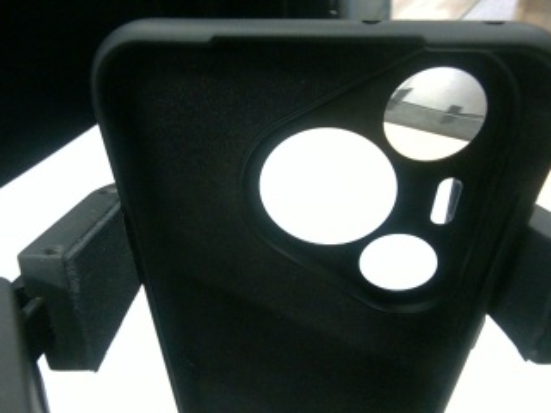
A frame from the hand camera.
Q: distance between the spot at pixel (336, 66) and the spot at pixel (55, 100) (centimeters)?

Approximately 119.8 centimeters.

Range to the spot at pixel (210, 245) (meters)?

The depth is 0.082 meters.

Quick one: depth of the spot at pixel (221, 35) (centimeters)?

6.3 centimeters, roughly.

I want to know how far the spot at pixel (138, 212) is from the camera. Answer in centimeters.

Somewhere near 7.9 centimeters.

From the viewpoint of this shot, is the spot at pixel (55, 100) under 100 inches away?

yep

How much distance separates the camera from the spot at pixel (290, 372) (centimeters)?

The depth is 9.8 centimeters.

